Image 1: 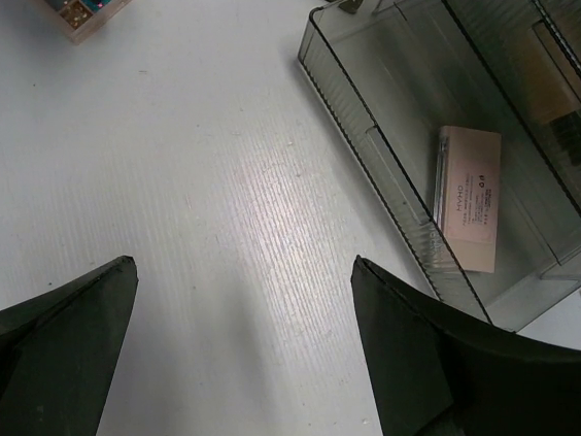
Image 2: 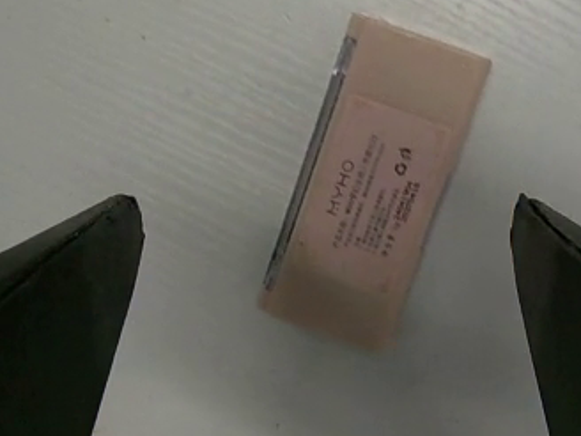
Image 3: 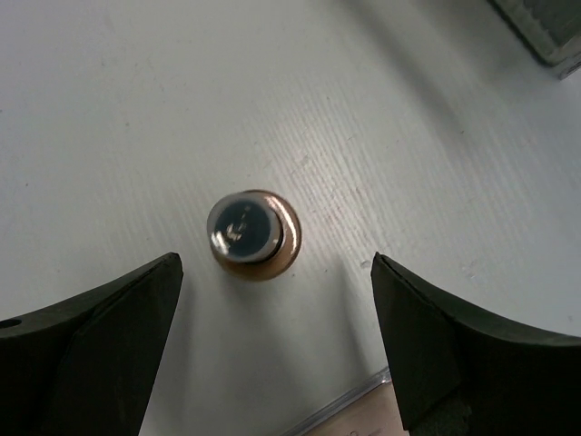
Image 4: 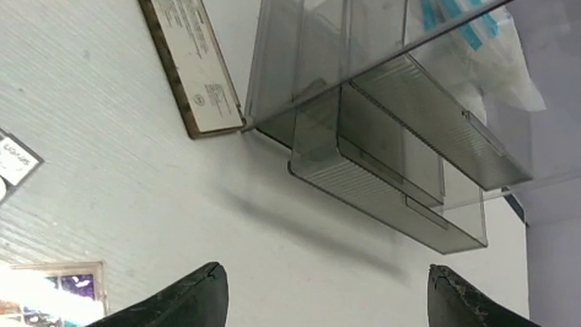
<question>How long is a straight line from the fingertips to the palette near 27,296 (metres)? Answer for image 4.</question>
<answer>My estimate: 0.195 metres.</answer>
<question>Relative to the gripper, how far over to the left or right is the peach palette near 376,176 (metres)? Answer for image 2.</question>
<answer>0.013 metres right.</answer>
